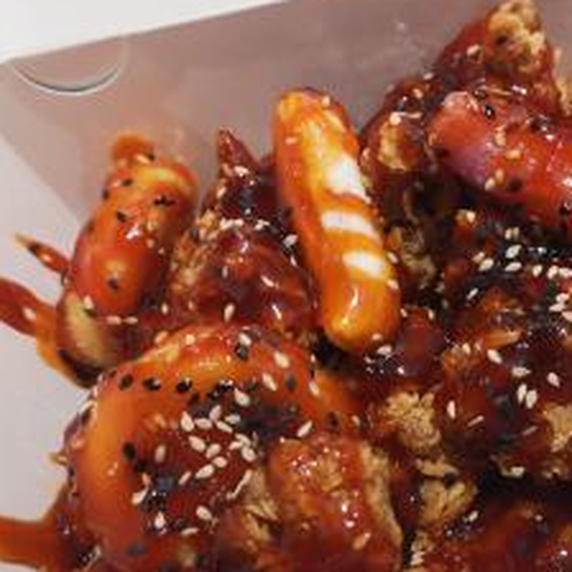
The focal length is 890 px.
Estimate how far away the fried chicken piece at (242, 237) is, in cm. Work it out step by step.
Opposite edges: (228, 131), (228, 321)
Physical size ≈ 4.8 cm
Size in the image = 321 - 131 = 190 px
Depth = focal length × physical size / size in the image = 890 × 4.8 / 190 = 22.5 cm
